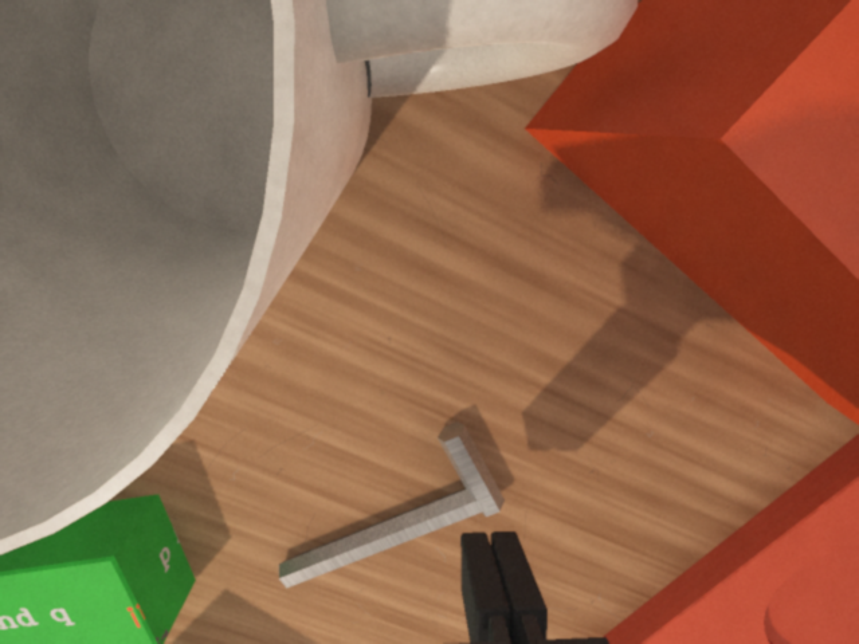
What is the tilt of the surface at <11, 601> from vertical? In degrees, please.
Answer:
90
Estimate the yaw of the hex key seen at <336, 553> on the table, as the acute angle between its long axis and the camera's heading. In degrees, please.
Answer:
65
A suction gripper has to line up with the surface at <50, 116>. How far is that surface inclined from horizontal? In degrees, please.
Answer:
86
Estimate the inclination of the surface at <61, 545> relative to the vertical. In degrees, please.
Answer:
0
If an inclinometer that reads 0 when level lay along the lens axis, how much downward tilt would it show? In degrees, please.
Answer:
69
